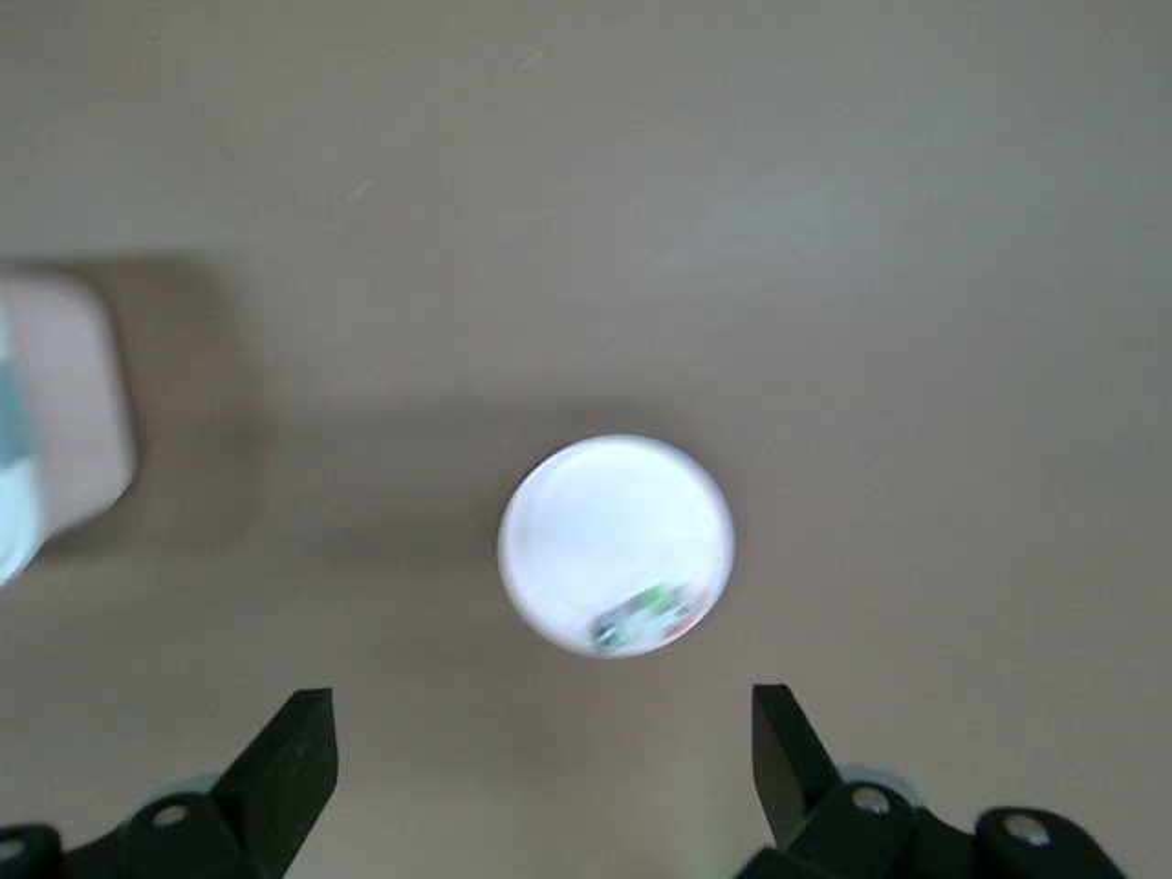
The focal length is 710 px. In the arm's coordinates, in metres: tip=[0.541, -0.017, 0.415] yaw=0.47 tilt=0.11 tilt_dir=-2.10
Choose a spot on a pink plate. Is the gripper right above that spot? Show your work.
Pink plate: at (618, 539)
Going straight down, the gripper lands at: (618, 426)
Gap right in the image ~ -0.001 m
Gap up in the image ~ -0.094 m
Image right, in the arm's axes = (cos(yaw), sin(yaw)) = (cos(0.47), sin(0.47)) = (0.892, 0.453)
Image up, in the arm's axes = (-sin(yaw), cos(yaw)) = (-0.453, 0.892)
Move = gap right * image right + gap up * image up = -0.001 * (0.892, 0.453) + (-0.094) * (-0.453, 0.892) = (0.042, -0.084) m
Target = tip + move = (0.541, -0.017) + (0.042, -0.084) = (0.583, -0.101) m
Length of the move = sqrt(0.042**2 + (-0.084)**2) = 0.094 m
Lined up (within 0.02 m)? 0.094 >= 0.02, so no
